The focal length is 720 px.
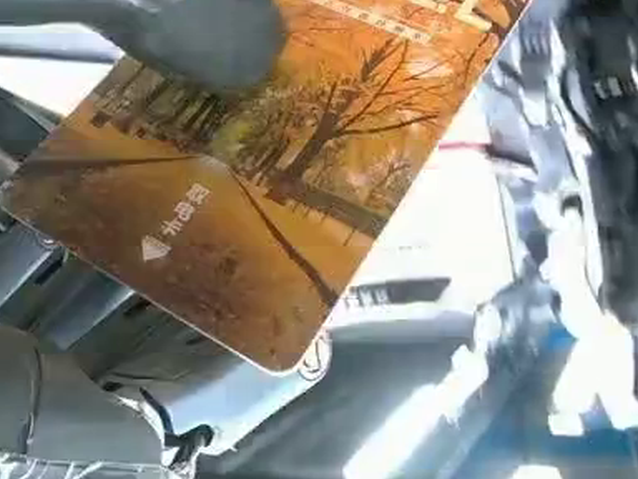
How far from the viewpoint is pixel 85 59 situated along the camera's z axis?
373.0 centimetres

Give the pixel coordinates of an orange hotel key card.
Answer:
[268,125]

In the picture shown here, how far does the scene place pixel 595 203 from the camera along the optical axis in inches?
76.66

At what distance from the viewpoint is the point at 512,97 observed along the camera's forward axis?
1.940 m

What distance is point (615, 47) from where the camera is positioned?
1923 mm
